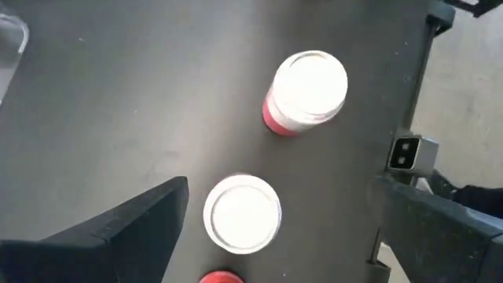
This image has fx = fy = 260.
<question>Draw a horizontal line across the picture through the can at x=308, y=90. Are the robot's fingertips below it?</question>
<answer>Yes</answer>
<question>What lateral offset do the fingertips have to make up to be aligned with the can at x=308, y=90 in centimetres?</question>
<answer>Right: 3.6 centimetres</answer>
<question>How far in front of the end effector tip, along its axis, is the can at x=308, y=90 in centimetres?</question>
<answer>12.1 centimetres</answer>
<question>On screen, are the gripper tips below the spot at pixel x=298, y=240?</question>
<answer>No</answer>
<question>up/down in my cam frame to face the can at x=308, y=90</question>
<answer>Up</answer>
